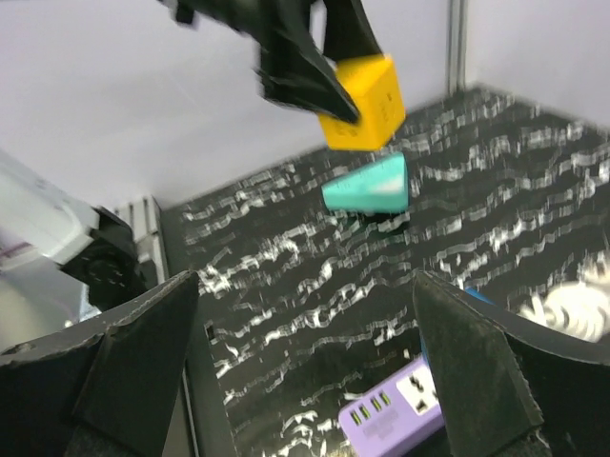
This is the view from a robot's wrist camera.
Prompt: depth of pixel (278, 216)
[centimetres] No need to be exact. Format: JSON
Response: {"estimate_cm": 62}

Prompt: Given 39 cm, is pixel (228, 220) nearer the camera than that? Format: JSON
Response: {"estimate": false}

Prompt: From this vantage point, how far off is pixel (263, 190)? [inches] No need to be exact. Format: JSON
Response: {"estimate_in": 27}

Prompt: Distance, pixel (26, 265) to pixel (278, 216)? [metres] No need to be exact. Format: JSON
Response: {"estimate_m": 0.48}

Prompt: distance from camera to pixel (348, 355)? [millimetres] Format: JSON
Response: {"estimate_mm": 408}

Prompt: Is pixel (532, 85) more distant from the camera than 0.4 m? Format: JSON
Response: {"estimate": true}

